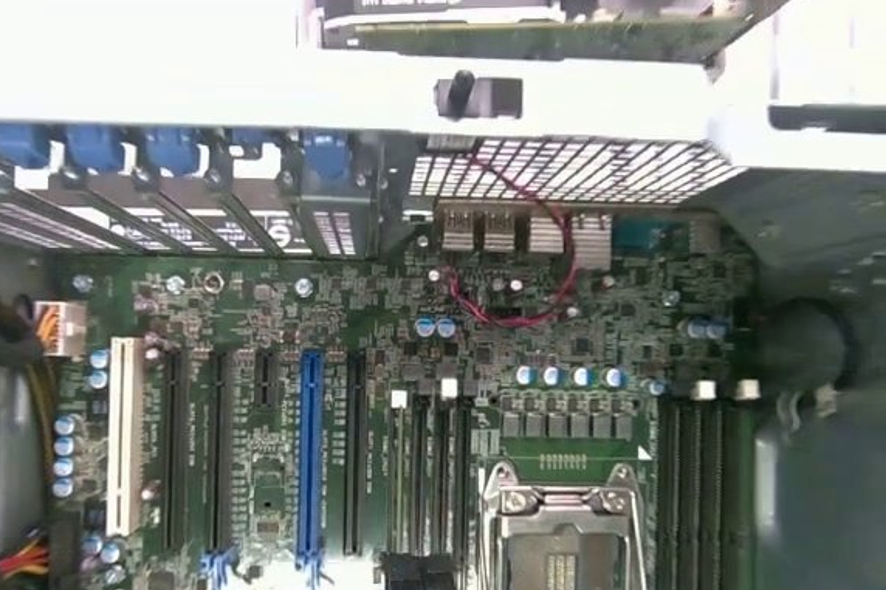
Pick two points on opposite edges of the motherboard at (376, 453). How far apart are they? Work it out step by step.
Real size ≈ 31.3 cm
Edge pixels: (57, 477), (738, 426)
Size in the image = √((738 − 57)² + (477 − 426)²) = 683 px
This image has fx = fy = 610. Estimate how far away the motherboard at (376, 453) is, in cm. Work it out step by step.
Distance from the camera = focal length × real size / size in the image = 610 × 31.3 / 683 = 28.0 cm
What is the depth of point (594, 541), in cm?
27.9
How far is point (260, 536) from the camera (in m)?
0.278
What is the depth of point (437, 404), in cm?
27.9
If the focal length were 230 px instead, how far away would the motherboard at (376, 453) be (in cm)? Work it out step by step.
Distance from the camera = focal length × real size / size in the image = 230 × 31.3 / 683 = 10.5 cm
